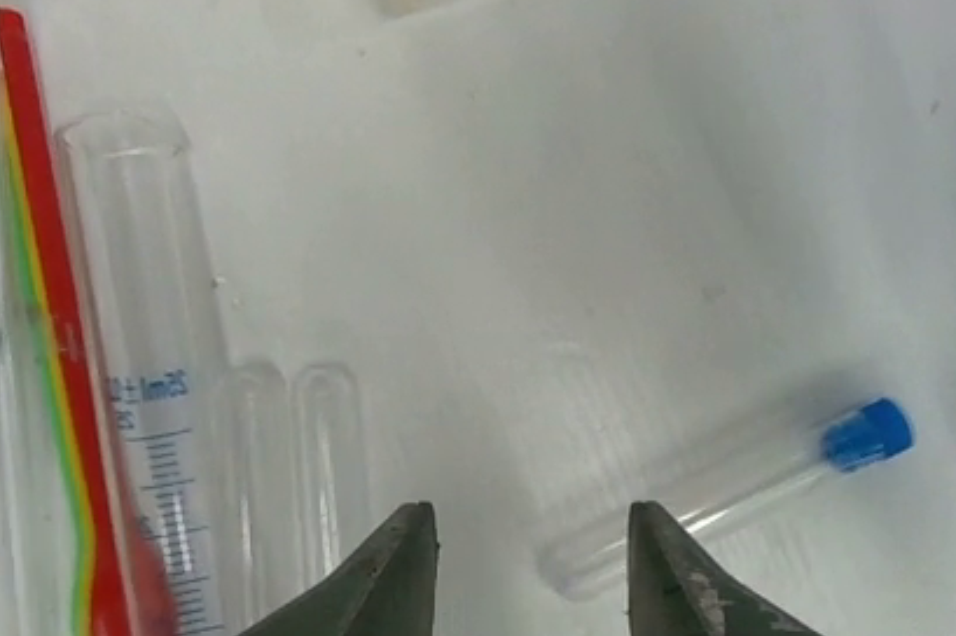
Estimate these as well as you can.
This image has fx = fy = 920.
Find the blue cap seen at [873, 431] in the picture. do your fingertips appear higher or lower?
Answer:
In the picture, the fingertips appear lower than the blue cap seen at [873, 431].
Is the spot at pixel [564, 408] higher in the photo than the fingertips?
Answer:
Yes.
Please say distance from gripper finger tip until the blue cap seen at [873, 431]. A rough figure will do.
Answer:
Something like 4 inches.
